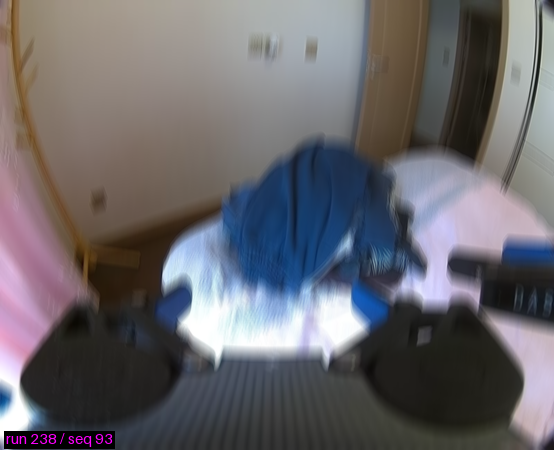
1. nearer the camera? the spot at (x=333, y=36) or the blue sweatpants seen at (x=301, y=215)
the blue sweatpants seen at (x=301, y=215)
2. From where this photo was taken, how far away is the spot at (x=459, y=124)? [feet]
roughly 8.4 ft
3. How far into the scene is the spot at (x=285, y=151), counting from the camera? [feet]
roughly 5.9 ft
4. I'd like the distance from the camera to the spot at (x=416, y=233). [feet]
roughly 2.4 ft
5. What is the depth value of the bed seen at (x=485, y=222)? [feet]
roughly 2.6 ft
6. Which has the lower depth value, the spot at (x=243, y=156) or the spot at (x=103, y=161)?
the spot at (x=103, y=161)
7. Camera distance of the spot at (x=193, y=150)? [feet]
roughly 4.9 ft
